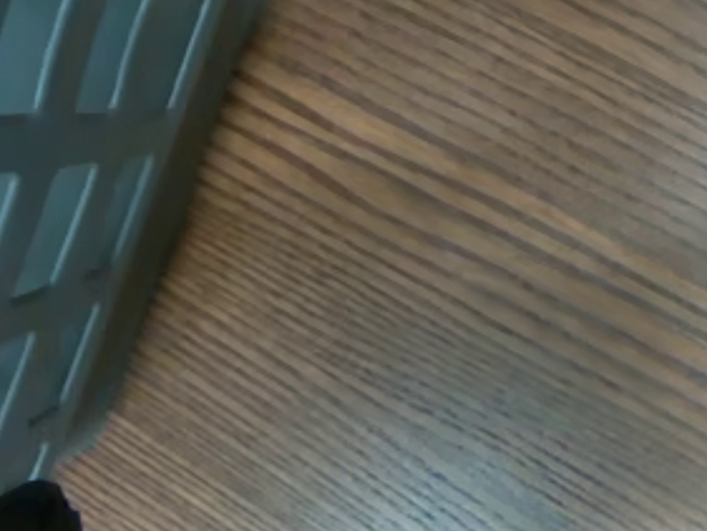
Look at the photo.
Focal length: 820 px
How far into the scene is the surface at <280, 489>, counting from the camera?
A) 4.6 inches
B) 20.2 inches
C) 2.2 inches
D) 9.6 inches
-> D
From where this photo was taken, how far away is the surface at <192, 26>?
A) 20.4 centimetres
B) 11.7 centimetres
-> A
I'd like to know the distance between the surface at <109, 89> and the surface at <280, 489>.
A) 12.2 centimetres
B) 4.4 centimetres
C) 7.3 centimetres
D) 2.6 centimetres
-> A
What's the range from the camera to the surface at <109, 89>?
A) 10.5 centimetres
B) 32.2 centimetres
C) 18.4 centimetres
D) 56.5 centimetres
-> C
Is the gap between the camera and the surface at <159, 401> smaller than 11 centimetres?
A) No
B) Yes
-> A
